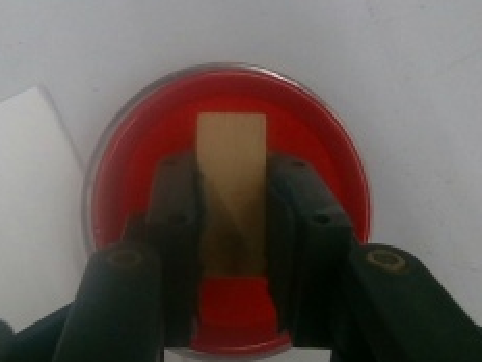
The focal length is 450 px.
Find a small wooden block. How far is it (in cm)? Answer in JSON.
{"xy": [231, 132], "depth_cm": 9.2}
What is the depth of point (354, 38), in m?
0.144
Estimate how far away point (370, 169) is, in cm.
14.2
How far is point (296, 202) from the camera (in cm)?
8.0
